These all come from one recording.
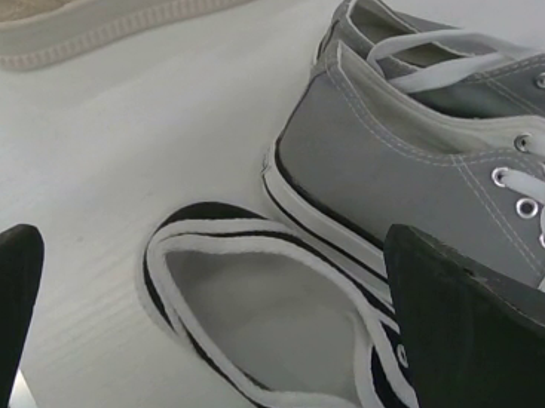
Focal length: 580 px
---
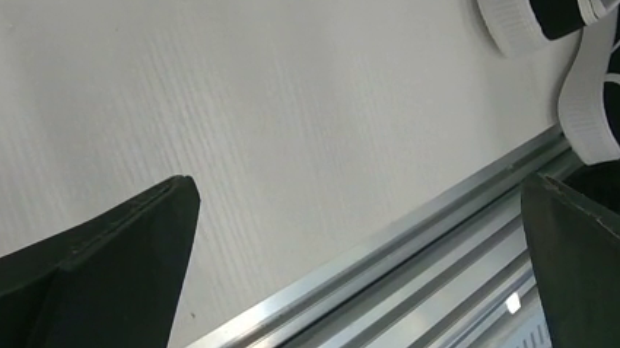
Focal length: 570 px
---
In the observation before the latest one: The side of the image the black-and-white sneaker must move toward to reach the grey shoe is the right.
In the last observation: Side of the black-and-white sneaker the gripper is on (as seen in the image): left
